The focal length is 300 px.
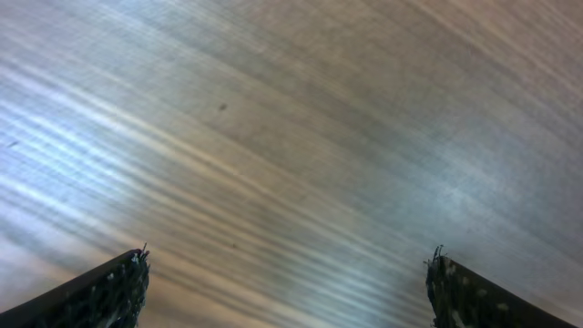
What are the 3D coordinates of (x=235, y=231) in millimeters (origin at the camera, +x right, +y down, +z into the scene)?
(-39, 46, 205)

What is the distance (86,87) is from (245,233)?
131mm

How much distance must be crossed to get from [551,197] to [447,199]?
80 mm

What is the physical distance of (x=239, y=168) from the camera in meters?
0.19

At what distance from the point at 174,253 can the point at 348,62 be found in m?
0.17

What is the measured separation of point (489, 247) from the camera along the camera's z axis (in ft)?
0.74

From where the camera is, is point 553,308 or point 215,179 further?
point 553,308

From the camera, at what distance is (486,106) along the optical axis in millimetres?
189

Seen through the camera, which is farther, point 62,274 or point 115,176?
point 62,274

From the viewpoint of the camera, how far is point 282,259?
0.21 metres

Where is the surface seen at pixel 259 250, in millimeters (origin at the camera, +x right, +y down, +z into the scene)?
(-24, 61, 211)

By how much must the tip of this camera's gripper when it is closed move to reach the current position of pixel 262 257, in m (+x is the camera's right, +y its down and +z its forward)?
(-0.020, 0.033, 0.118)

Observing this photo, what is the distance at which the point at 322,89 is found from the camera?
0.18m

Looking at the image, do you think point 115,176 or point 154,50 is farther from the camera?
point 115,176

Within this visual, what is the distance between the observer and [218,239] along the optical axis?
0.676ft

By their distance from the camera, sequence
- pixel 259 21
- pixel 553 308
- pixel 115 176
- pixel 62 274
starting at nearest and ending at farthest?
pixel 259 21, pixel 115 176, pixel 62 274, pixel 553 308

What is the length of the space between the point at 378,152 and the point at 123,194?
168 millimetres

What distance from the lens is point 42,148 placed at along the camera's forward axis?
17.7cm

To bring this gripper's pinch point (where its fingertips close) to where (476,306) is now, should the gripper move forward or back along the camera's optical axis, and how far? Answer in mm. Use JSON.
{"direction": "back", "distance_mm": 22}

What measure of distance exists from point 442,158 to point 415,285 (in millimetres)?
105

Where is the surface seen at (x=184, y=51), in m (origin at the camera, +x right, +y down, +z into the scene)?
(-0.061, -0.064, 0.166)

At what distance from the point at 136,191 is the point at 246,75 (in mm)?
103

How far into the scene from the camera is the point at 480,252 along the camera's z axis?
0.23 metres

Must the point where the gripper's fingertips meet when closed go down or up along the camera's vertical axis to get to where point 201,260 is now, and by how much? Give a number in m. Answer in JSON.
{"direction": "down", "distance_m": 0.034}

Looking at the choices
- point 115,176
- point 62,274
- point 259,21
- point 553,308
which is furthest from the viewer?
point 553,308

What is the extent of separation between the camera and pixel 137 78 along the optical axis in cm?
16.9

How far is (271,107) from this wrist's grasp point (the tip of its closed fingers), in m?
0.11
